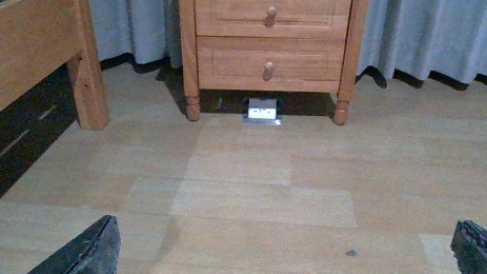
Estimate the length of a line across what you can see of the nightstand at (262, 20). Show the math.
Real size ≈ 44.5 cm
Edge pixels: (180, 19), (362, 22)
Size in pixels = sqrt((362 - 180)^2 + (22 - 19)^2) = 182 px
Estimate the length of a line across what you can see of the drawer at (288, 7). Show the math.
Real size ≈ 37.2 cm
Edge pixels: (196, 4), (349, 9)
Size in pixels = sqrt((349 - 196)^2 + (9 - 4)^2) = 153 px
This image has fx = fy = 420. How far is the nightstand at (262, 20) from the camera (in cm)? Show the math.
Depth = focal length * real size / size in pixels = 420 * 44.5 / 182 = 102.7 cm
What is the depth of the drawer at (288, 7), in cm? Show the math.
Depth = focal length * real size / size in pixels = 420 * 37.2 / 153 = 102.1 cm
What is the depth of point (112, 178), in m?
0.97
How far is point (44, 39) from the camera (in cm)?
84.0
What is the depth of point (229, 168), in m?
1.02
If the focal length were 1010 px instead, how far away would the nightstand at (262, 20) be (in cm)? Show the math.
Depth = focal length * real size / size in pixels = 1010 * 44.5 / 182 = 247.0 cm
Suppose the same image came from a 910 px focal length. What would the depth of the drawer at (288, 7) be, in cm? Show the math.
Depth = focal length * real size / size in pixels = 910 * 37.2 / 153 = 221.3 cm
